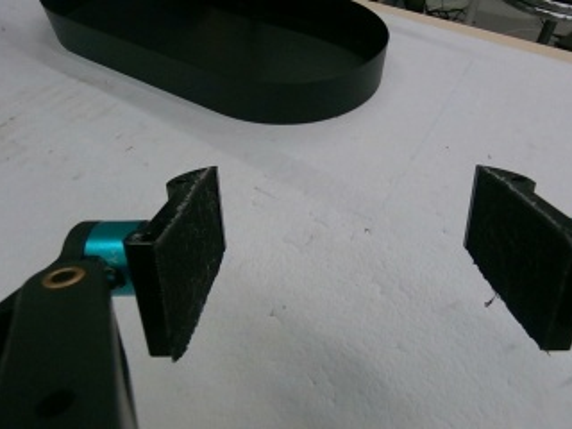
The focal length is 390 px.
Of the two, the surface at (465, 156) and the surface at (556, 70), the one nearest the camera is the surface at (465, 156).
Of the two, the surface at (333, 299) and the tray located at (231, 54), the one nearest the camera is the surface at (333, 299).
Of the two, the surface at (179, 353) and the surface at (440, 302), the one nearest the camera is the surface at (179, 353).
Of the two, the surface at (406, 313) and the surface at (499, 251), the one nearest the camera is the surface at (499, 251).
